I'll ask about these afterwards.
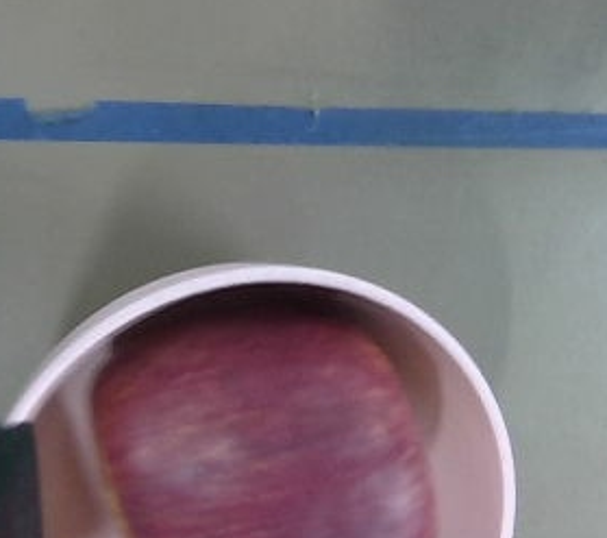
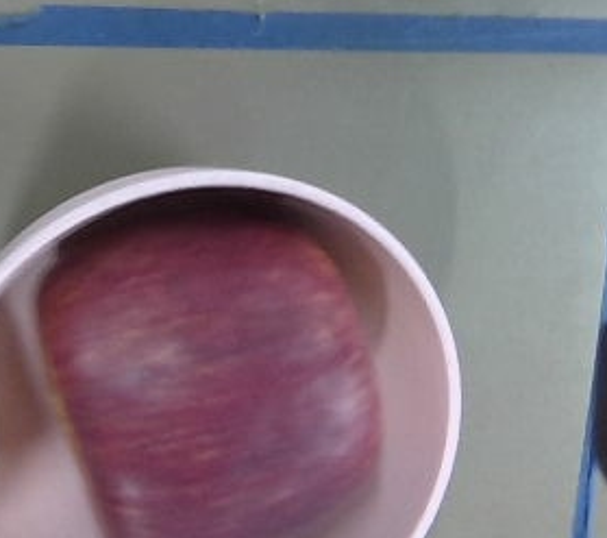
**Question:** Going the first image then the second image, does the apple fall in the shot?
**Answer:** no

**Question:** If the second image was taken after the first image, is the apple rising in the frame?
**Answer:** yes

